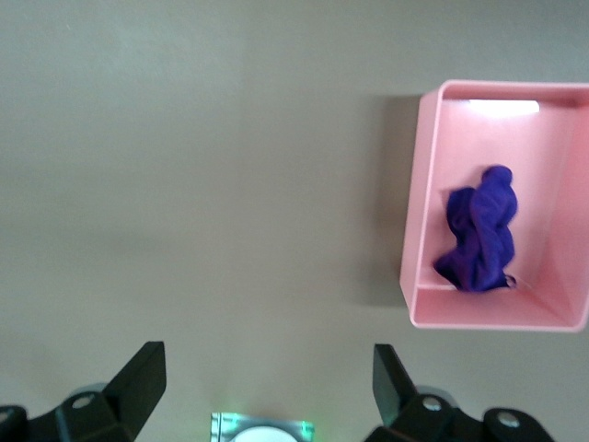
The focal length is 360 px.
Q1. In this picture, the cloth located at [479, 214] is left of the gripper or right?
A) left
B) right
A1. B)

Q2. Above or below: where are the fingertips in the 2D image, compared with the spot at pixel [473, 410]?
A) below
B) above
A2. B)

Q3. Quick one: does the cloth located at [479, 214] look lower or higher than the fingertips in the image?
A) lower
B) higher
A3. B)

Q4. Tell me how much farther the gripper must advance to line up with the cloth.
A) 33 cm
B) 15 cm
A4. A)

